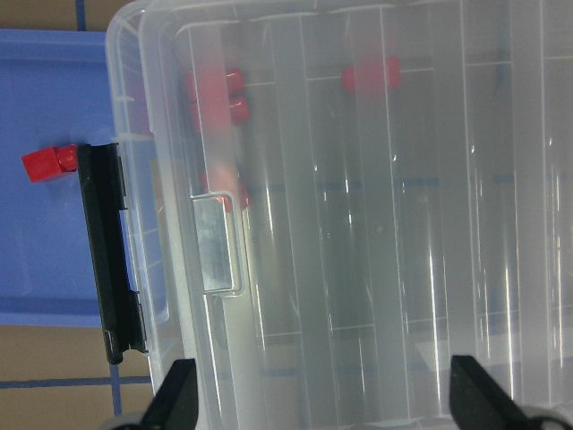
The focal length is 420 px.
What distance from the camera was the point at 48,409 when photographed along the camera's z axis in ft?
1.729

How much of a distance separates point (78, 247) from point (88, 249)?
0.038 feet

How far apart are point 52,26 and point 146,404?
46.4cm

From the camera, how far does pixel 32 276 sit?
0.499 metres

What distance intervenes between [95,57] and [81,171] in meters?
0.206

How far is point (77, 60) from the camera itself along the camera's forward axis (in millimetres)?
465

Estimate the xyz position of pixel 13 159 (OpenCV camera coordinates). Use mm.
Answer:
(-321, -66, 483)

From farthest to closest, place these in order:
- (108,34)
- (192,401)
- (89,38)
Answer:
(89,38) > (108,34) > (192,401)

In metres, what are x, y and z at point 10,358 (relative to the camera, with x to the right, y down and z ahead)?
(-0.348, 0.178, 0.517)

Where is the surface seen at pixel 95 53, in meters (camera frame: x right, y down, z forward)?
(-0.212, -0.179, 0.453)

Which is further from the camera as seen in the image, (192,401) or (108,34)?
(108,34)

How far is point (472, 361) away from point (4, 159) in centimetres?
53.5

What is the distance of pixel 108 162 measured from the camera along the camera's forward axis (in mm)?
325

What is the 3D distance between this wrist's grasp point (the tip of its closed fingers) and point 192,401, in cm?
5.0

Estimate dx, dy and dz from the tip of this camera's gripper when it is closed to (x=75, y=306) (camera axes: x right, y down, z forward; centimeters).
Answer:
(-26.7, 5.0, 33.5)

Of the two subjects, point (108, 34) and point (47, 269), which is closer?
point (108, 34)

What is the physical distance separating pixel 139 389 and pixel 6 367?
16.7 centimetres

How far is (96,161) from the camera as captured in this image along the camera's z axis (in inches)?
12.71

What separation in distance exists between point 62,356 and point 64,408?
71mm

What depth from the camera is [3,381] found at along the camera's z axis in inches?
20.51

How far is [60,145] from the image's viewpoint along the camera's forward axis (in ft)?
1.579

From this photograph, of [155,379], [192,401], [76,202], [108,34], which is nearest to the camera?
[192,401]

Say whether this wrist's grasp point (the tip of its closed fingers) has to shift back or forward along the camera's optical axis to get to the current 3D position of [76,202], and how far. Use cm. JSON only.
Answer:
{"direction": "forward", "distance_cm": 33.0}

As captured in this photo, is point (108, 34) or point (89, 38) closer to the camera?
point (108, 34)

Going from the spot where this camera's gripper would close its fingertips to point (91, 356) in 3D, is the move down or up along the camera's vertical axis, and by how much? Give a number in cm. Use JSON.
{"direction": "down", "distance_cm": 11.6}

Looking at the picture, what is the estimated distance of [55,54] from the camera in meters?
0.458

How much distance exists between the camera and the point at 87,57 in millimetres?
460
